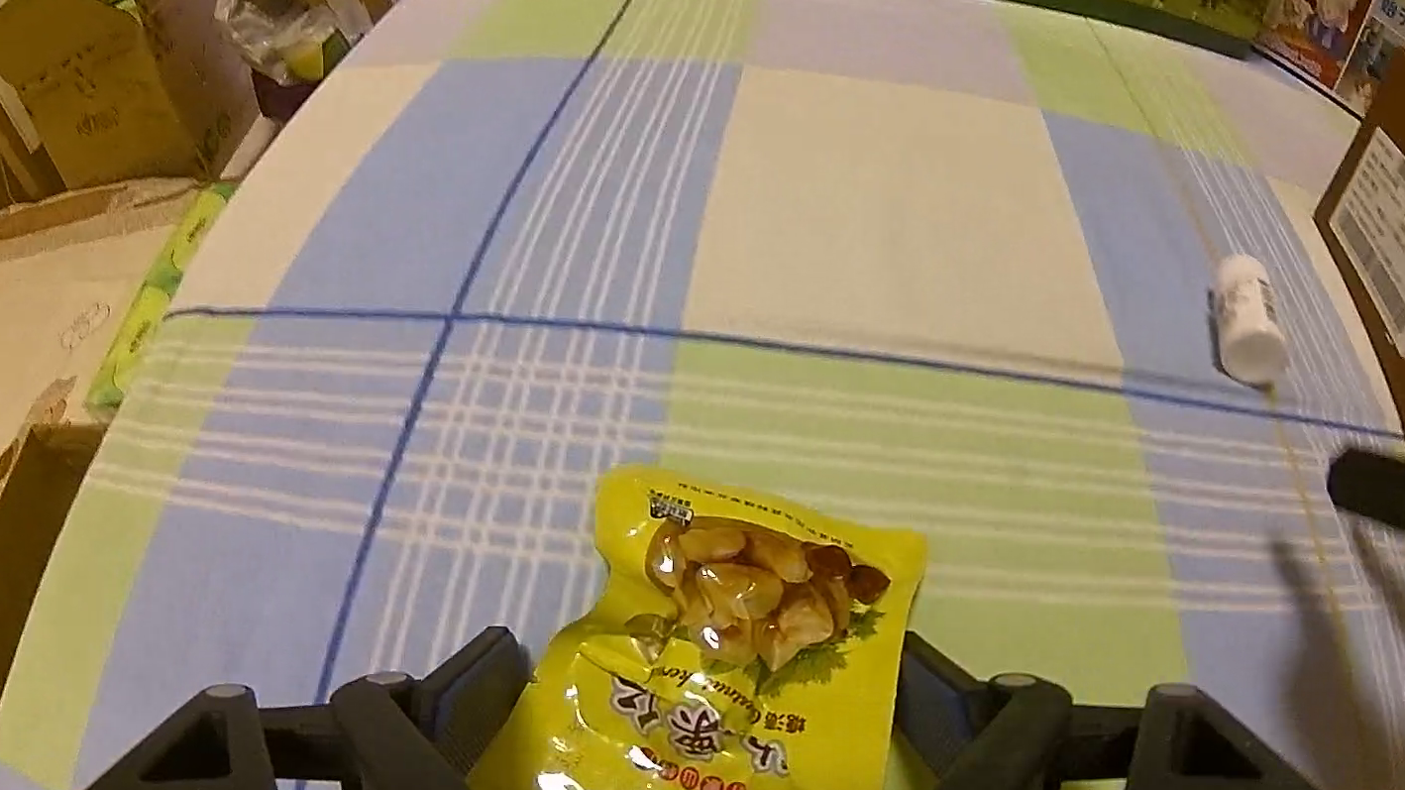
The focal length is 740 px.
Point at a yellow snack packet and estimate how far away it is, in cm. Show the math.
Position in the image: (719, 699)
Opposite edges: (544, 653), (893, 712)
Span in the image = √((893 − 544)² + (712 − 653)²) = 354 px
Actual span ≈ 7.1 cm
Distance = focal length × actual span ÷ span in the image = 740 × 7.1 ÷ 354 = 14.8 cm
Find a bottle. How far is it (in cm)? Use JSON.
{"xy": [1253, 350], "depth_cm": 20.2}
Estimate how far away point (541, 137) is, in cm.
27.4
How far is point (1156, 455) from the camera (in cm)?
19.9
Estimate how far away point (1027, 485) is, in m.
0.193
